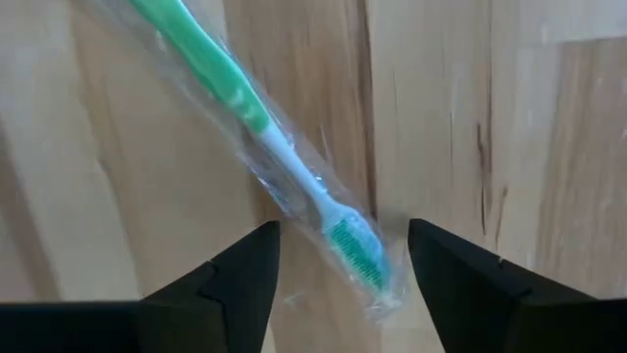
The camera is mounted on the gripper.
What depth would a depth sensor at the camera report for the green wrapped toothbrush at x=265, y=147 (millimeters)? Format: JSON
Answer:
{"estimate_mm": 98}
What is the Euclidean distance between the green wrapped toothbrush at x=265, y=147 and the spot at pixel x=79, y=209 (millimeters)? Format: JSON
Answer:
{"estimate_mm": 75}
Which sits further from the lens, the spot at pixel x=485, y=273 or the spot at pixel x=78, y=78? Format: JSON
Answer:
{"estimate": "spot at pixel x=78, y=78"}
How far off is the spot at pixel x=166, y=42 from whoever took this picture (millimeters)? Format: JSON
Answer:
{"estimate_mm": 97}
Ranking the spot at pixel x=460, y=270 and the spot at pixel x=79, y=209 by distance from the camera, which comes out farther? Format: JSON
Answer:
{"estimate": "spot at pixel x=79, y=209"}
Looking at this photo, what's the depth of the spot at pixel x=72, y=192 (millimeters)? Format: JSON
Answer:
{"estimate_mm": 113}
